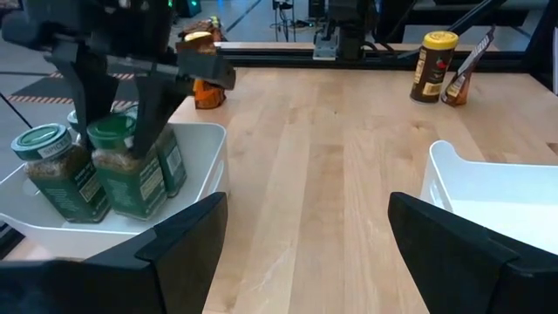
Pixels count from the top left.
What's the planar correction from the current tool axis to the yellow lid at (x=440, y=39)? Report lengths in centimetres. Right 23.4 cm and up 8.2 cm.
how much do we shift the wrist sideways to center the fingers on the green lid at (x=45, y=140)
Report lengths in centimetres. Left 22.9 cm.
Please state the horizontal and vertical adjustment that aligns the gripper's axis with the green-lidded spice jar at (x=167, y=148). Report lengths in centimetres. Left 13.6 cm and down 3.9 cm.
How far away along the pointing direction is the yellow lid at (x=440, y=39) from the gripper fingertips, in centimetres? ~37.3 cm.
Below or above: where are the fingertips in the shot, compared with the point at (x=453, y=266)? Above.
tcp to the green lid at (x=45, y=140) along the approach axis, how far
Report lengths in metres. ~0.152 m.
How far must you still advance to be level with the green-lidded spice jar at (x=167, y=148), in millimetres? ~199 mm.
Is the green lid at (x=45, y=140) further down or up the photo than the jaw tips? Up.
